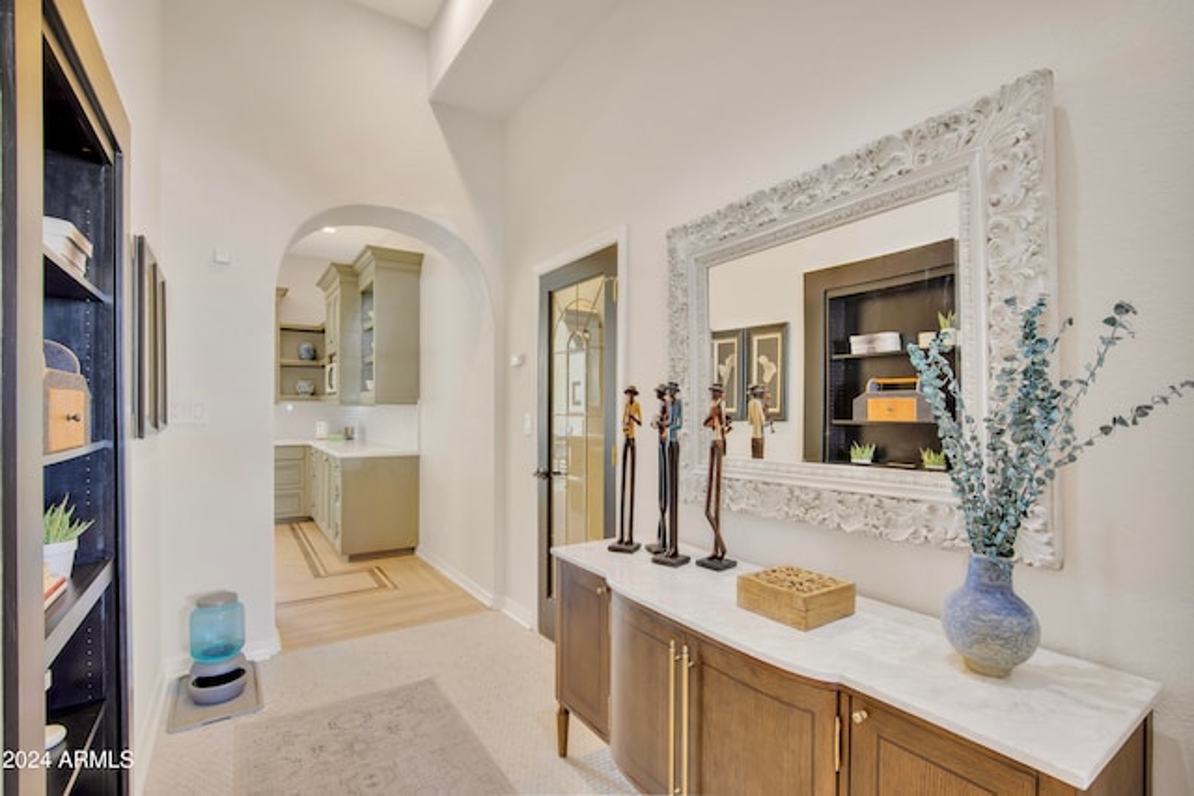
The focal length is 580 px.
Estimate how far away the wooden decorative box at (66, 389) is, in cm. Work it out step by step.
Edge pixels: (58, 342), (58, 453)
Actual size ≈ 22.9 cm
Apparent size = 453 − 342 = 111 px
Distance = focal length × actual size / apparent size = 580 × 22.9 / 111 = 119.7 cm
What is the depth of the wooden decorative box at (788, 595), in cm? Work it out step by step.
Edge pixels: (737, 577), (855, 611)
Actual size ≈ 31.7 cm
Apparent size = √((855 − 737)² + (611 − 577)²) = 123 px
Distance = focal length × actual size / apparent size = 580 × 31.7 / 123 = 149.5 cm
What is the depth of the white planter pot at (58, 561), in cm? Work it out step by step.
Edge pixels: (68, 540), (67, 578)
Actual size ≈ 8.1 cm
Apparent size = √((68 − 67)² + (578 − 540)²) = 38 px
Distance = focal length × actual size / apparent size = 580 × 8.1 / 38 = 123.6 cm
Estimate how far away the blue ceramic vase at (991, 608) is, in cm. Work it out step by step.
Edge pixels: (987, 556), (987, 676)
Actual size ≈ 23.7 cm
Apparent size = 676 − 556 = 120 px
Distance = focal length × actual size / apparent size = 580 × 23.7 / 120 = 114.5 cm
